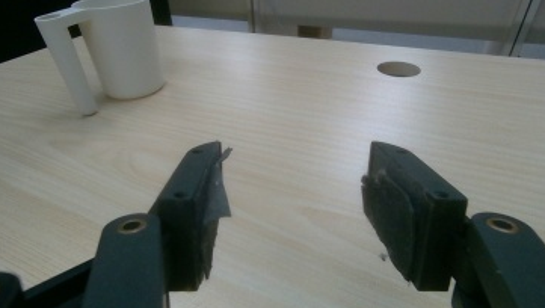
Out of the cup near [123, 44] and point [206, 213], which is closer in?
point [206, 213]

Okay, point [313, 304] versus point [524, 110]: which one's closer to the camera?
point [313, 304]

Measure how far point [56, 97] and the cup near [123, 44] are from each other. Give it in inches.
4.9

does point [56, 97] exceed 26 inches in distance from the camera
no

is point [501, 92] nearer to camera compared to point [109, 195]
no

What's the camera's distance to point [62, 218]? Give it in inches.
8.6

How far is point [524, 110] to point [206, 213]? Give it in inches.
13.4

